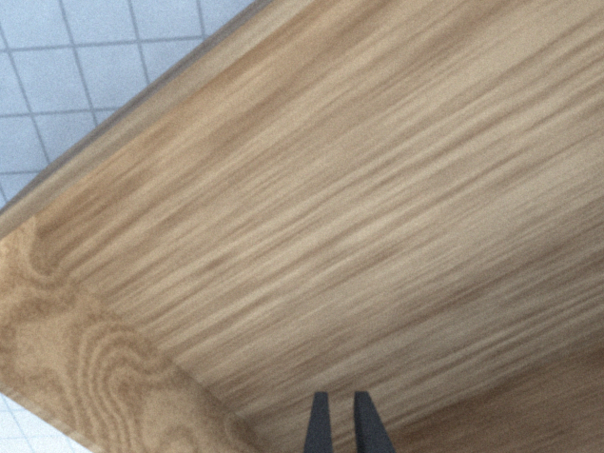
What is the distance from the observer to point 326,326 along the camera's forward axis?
0.20 m

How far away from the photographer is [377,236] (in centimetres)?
18.1

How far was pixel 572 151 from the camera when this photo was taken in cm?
16.5

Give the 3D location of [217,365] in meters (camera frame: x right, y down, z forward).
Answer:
(-0.037, 0.061, 0.215)

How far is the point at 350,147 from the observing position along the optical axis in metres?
0.16

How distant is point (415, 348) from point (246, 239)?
8.9 cm

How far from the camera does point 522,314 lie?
201 mm

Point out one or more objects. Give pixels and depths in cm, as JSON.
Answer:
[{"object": "bin", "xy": [352, 239], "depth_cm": 18.2}]

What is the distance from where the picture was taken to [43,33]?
0.15m

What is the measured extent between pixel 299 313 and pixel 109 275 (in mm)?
75

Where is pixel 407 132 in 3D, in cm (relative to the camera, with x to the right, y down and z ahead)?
(3.5, -3.1, 16.1)

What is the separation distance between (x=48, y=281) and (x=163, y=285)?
0.04 meters

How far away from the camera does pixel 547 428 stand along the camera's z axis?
19.6 cm

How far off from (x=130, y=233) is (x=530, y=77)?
5.72 inches

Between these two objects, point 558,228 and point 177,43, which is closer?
point 177,43

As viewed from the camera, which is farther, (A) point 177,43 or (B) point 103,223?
(B) point 103,223

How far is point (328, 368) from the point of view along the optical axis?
0.711 ft
